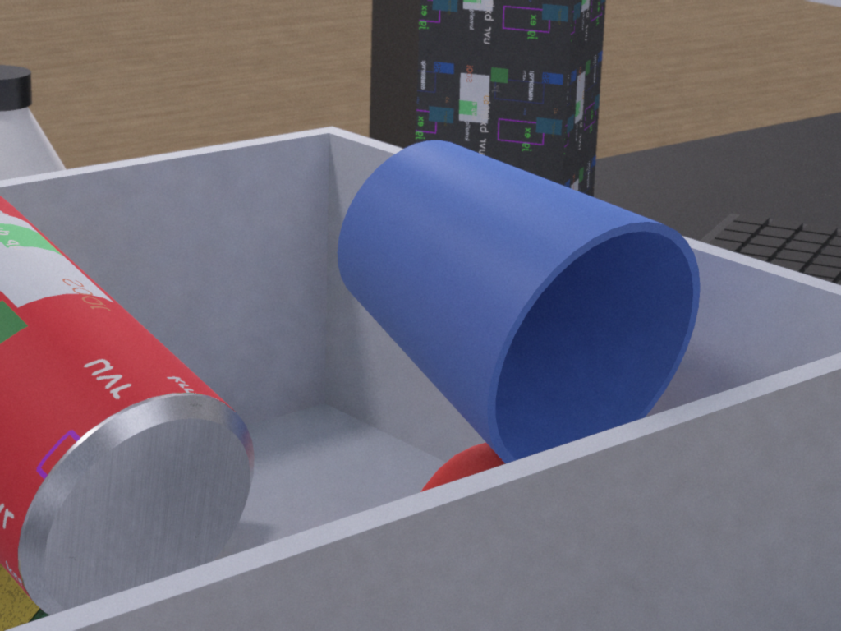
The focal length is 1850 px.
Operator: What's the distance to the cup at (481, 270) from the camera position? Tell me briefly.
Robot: About 52.5 cm.
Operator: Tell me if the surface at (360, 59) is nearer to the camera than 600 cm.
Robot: Yes.
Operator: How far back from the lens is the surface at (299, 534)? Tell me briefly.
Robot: Roughly 39.5 cm.
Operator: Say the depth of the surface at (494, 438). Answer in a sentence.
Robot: It's 52.9 cm away.
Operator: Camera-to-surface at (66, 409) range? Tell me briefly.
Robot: Close to 42.9 cm.
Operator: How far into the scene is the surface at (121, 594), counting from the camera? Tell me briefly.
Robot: 36.7 cm, roughly.
